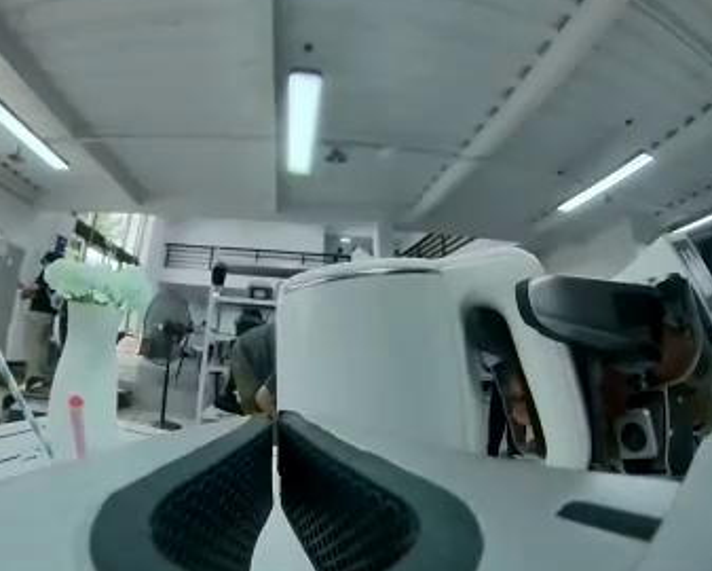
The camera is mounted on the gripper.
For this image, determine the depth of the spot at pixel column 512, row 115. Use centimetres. 244.3
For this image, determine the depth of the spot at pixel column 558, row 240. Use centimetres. 509.5
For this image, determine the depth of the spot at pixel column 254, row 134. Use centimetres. 271.4
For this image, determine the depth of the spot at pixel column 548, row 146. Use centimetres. 307.6
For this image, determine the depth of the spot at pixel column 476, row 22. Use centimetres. 172.2
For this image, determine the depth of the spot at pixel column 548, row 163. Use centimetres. 336.9
